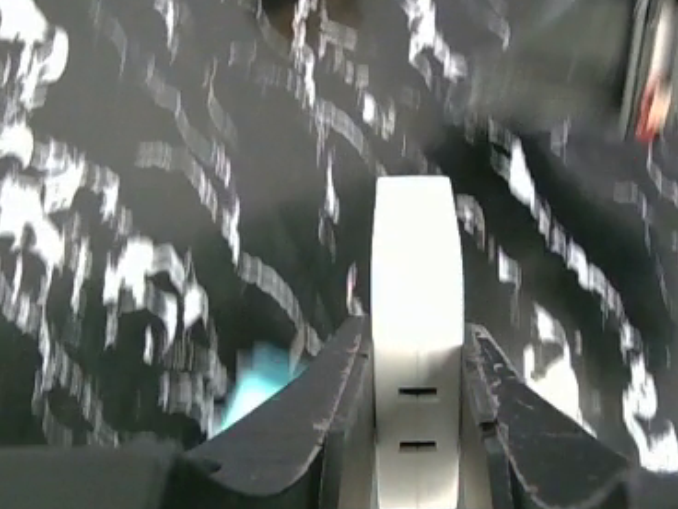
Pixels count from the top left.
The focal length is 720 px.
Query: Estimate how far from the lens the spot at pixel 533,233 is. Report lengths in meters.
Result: Estimated at 0.357 meters.
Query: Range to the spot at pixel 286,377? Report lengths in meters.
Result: Close to 0.289 meters.
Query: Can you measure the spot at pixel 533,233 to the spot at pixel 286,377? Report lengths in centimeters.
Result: 14.9 centimeters or so.
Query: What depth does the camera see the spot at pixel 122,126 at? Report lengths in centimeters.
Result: Depth: 34.0 centimeters.
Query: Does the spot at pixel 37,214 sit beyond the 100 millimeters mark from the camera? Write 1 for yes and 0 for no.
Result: 1
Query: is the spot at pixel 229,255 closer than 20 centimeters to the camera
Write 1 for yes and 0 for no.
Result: 0
